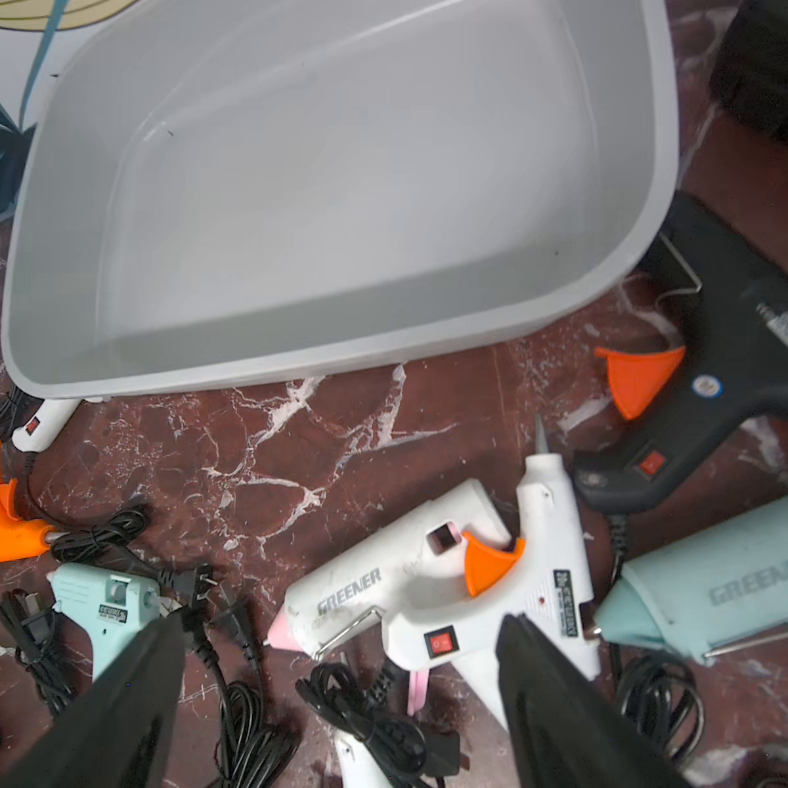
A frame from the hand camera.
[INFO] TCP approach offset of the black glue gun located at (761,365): 0.136 meters.
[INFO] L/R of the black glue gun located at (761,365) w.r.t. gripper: Right.
